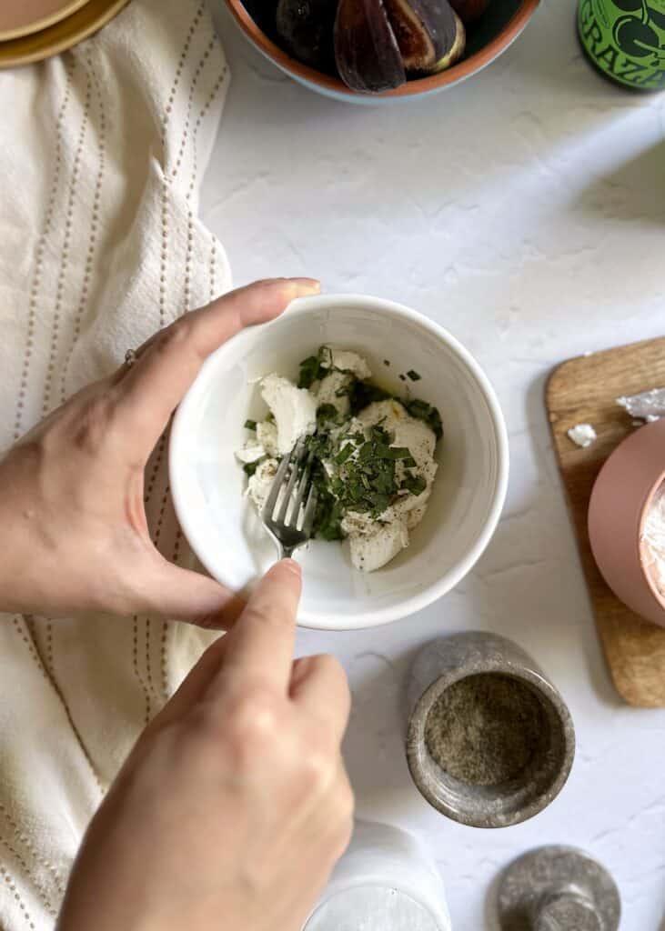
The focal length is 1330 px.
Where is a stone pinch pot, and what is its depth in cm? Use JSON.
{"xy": [537, 771], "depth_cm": 60.0}
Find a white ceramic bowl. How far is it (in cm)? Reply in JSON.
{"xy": [328, 563], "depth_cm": 58.2}
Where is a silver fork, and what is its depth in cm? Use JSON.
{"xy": [290, 502], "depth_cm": 57.7}
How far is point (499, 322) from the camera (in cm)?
62.6
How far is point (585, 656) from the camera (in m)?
0.638
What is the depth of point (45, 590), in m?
0.555
